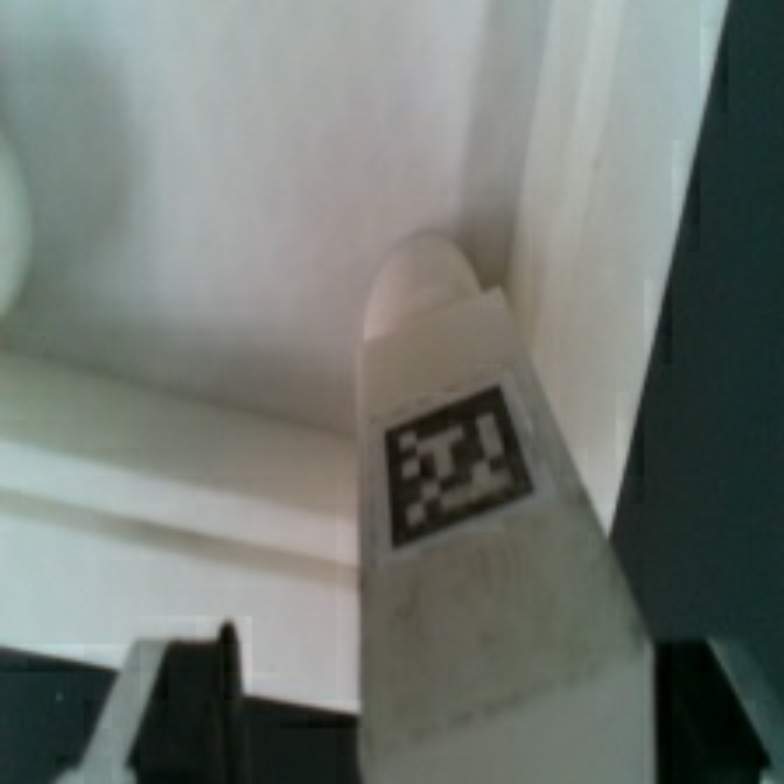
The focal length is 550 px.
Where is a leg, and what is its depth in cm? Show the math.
Location: (456, 491)
Edge pixels: (358, 515), (593, 511)
Apparent size = sqrt((593 - 358)^2 + (515 - 511)^2) = 235 px
True size ≈ 3.3 cm
Distance from the camera = focal length * true size / apparent size = 550 * 3.3 / 235 = 7.7 cm
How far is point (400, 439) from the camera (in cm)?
9.3
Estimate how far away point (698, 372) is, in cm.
15.7
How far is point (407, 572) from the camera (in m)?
0.07
